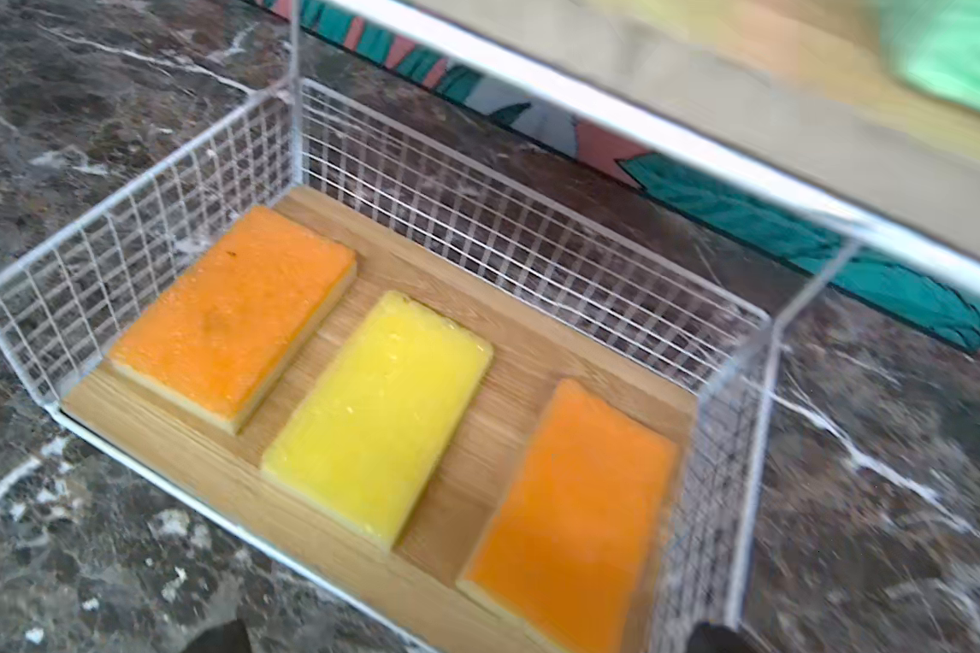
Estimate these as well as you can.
Q: Grasp planning: width of the orange sponge? Use a full sentence.
A: The span of the orange sponge from edge to edge is 2.9 inches.
Q: Need depth of the orange sponge from the camera. Use a full sentence.
A: In this image, the depth of the orange sponge is roughly 11.8 inches.
Q: The orange sponge length? Use a full sentence.
A: Tip to tip, the orange sponge measures about 4.6 inches.
